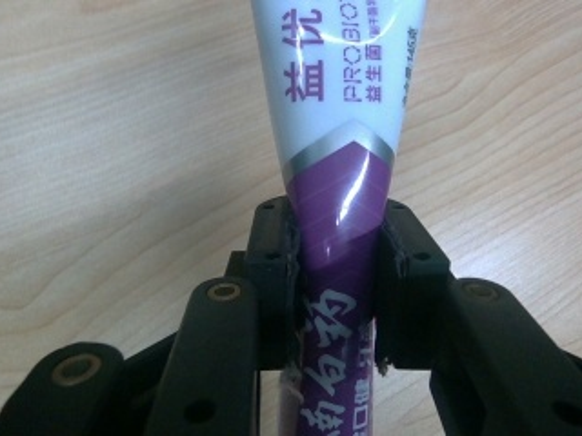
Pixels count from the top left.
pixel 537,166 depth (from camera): 19.2 cm
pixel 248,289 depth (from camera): 7.3 cm
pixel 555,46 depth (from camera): 19.9 cm
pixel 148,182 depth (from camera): 16.6 cm
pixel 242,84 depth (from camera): 17.5 cm
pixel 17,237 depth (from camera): 15.8 cm
